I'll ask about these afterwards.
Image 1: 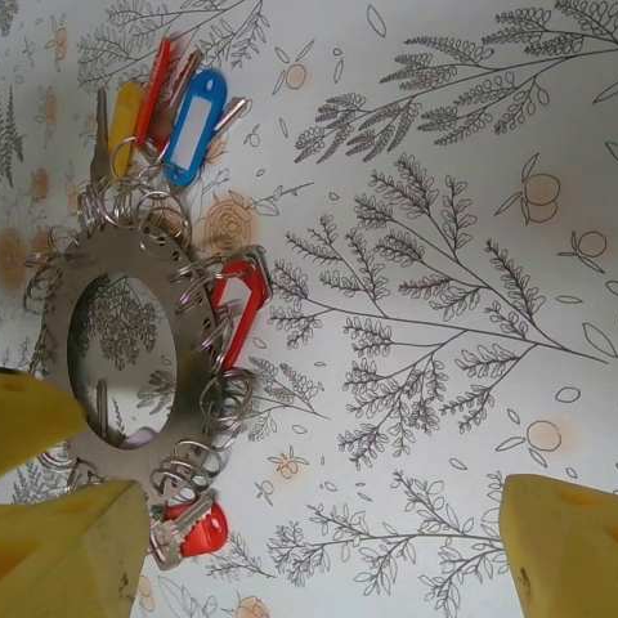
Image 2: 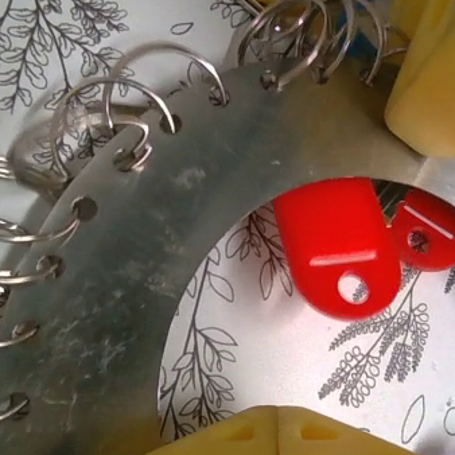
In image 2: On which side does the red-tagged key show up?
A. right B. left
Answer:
A. right
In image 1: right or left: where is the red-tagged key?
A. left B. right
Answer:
A. left
